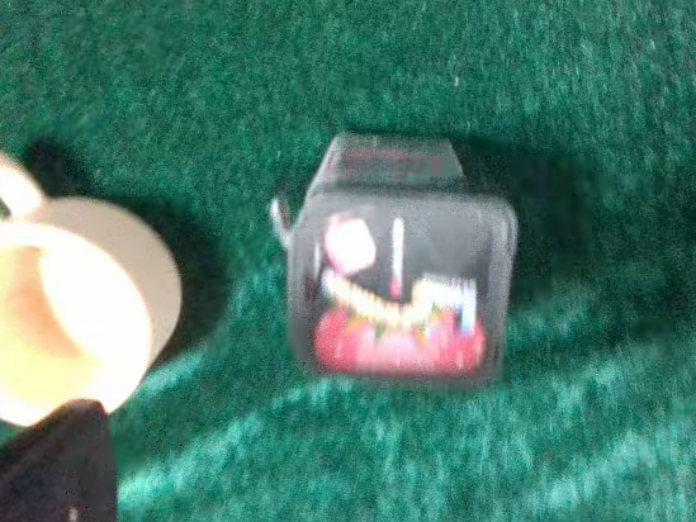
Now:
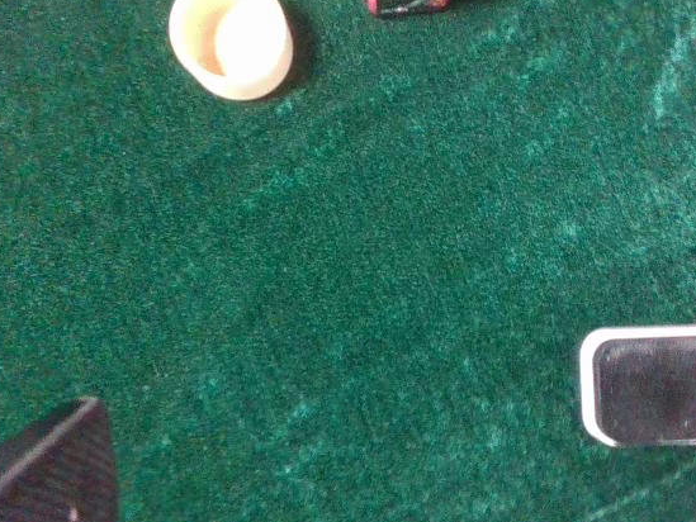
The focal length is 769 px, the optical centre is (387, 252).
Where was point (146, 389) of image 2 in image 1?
out of view
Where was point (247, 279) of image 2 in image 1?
out of view
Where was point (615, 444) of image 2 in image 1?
out of view
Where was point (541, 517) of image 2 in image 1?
out of view
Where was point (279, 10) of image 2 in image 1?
[143, 320]
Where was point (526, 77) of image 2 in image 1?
[581, 398]
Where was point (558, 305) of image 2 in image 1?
out of view
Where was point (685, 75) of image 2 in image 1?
out of view
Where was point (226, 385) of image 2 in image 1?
out of view
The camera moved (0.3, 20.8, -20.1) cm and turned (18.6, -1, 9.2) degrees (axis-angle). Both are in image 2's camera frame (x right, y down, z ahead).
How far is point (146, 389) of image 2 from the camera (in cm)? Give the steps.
Match in image 1: out of view, so can't triangulate
Depth ≈ 41.9 cm
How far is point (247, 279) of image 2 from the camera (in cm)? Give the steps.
Match in image 1: out of view, so can't triangulate
Depth ≈ 42.0 cm
